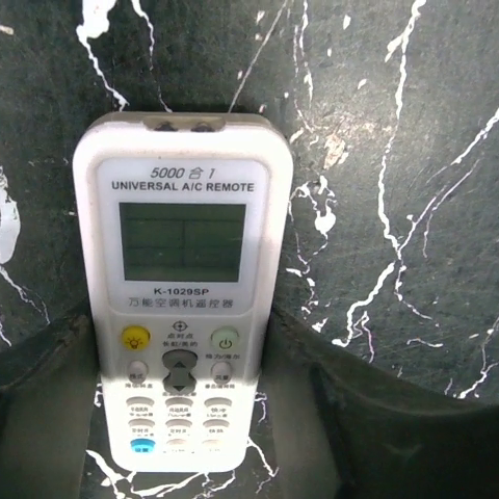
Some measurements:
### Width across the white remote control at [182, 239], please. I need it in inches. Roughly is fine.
2

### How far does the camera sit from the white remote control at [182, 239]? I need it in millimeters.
108

